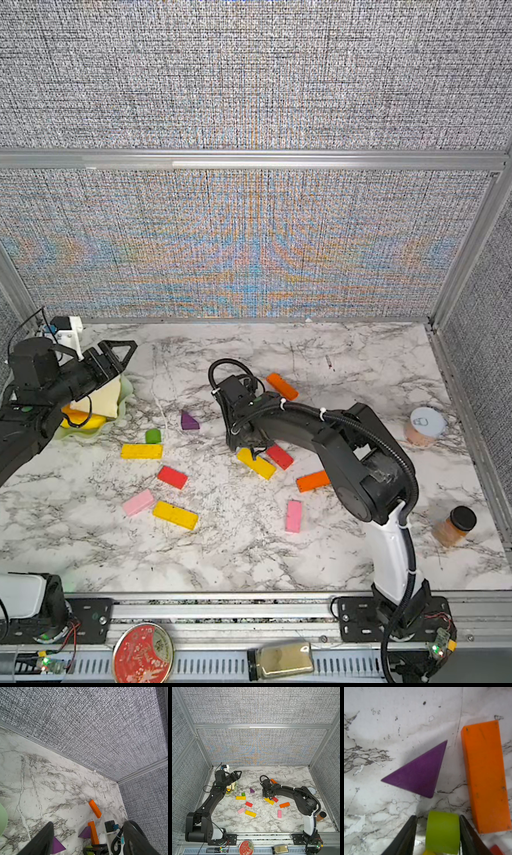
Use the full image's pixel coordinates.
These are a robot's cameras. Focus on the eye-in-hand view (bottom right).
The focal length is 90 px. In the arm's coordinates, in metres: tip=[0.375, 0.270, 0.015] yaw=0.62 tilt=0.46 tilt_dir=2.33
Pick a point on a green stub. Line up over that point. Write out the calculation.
Green stub: pixel (443, 832)
Going straight down, the gripper lands at: (438, 822)
Gap right in the image ≈ 0.005 m
Gap up in the image ≈ 0.002 m
Image right, in the arm's axes = (cos(yaw), sin(yaw)) = (cos(0.62), sin(0.62)) = (0.814, 0.581)
Image up, in the arm's axes = (-sin(yaw), cos(yaw)) = (-0.581, 0.814)
Move = gap right · image right + gap up · image up = 0.005 · (0.814, 0.581) + 0.002 · (-0.581, 0.814) = (0.003, 0.005) m
Target = tip + move = (0.375, 0.270) + (0.003, 0.005) = (0.378, 0.275) m
Length of the move = √(0.003² + 0.005²) = 0.006 m
Lined up before the move (within 0.02 m)? 0.006 < 0.02, so yes
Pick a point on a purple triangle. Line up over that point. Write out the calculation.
Purple triangle: pixel (419, 772)
Going straight down, the gripper lands at: (438, 822)
Gap right in the image ≈ -0.012 m
Gap up in the image ≈ 0.049 m
Image right, in the arm's axes = (cos(yaw), sin(yaw)) = (cos(0.62), sin(0.62)) = (0.814, 0.581)
Image up, in the arm's axes = (-sin(yaw), cos(yaw)) = (-0.581, 0.814)
Move = gap right · image right + gap up · image up = -0.012 · (0.814, 0.581) + 0.049 · (-0.581, 0.814) = (-0.038, 0.033) m
Target = tip + move = (0.375, 0.270) + (-0.038, 0.033) = (0.337, 0.303) m
Length of the move = √((-0.038)² + 0.033²) = 0.050 m
Lined up before the move (within 0.02 m)? 0.050 ≥ 0.02, so no
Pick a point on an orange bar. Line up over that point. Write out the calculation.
Orange bar: pixel (486, 777)
Going straight down, the gripper lands at: (438, 822)
Gap right in the image ≈ 0.041 m
Gap up in the image ≈ 0.044 m
Image right, in the arm's axes = (cos(yaw), sin(yaw)) = (cos(0.62), sin(0.62)) = (0.814, 0.581)
Image up, in the arm's axes = (-sin(yaw), cos(yaw)) = (-0.581, 0.814)
Move = gap right · image right + gap up · image up = 0.041 · (0.814, 0.581) + 0.044 · (-0.581, 0.814) = (0.008, 0.060) m
Target = tip + move = (0.375, 0.270) + (0.008, 0.060) = (0.383, 0.330) m
Length of the move = √(0.008² + 0.060²) = 0.061 m
Lined up before the move (within 0.02 m)? 0.061 ≥ 0.02, so no
